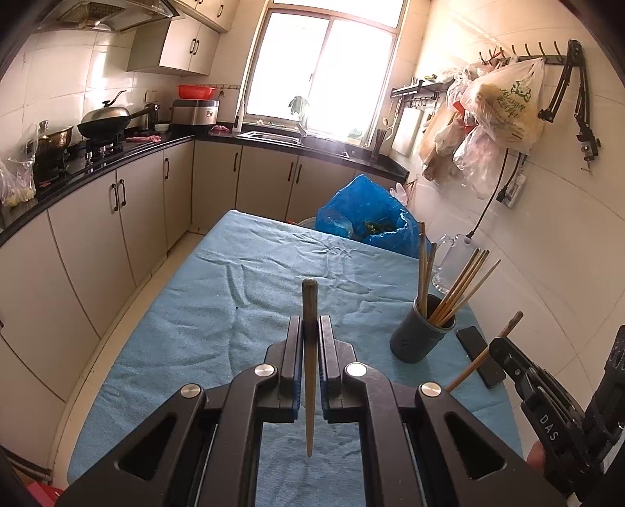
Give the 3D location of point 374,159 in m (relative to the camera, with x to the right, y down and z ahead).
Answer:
(0.510, -0.819, 1.761)

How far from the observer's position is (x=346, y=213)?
0.87 meters

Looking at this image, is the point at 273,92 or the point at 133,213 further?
the point at 273,92

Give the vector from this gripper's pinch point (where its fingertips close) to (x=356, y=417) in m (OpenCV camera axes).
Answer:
(0.015, 0.016, -0.066)

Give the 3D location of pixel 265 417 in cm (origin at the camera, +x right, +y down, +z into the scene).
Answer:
(-1.4, 5.0, 6.3)

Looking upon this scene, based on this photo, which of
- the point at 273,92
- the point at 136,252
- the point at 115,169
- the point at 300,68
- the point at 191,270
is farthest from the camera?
the point at 273,92

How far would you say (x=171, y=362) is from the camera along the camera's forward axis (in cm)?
26.4

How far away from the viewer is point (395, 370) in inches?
13.77

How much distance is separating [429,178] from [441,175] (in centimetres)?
7.5

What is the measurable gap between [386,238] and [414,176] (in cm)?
84.6

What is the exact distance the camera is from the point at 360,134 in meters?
1.81

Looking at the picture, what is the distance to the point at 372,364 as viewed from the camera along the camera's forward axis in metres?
0.35

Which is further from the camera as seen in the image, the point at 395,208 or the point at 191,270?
the point at 395,208

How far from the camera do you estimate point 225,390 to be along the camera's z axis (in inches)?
2.61

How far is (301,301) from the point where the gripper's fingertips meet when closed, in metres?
0.31

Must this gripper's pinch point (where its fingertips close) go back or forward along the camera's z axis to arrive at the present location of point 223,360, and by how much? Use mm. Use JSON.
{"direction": "forward", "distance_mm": 166}

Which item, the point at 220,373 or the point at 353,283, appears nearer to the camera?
the point at 220,373

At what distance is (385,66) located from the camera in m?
1.46

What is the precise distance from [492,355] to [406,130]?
1723 mm

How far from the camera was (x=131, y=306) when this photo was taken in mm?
1049

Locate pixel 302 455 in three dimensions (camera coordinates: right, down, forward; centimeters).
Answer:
(-0.9, 22.9, 21.3)

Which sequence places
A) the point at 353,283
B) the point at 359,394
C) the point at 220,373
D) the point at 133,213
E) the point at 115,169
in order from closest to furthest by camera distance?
the point at 359,394 < the point at 220,373 < the point at 353,283 < the point at 115,169 < the point at 133,213

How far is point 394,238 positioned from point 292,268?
38.4 centimetres

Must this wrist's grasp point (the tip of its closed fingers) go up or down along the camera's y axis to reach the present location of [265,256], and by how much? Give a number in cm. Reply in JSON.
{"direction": "up", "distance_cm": 4.6}

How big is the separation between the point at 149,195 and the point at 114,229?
12.14 inches

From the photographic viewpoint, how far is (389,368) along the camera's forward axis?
13.82 inches

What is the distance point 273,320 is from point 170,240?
1.41 metres
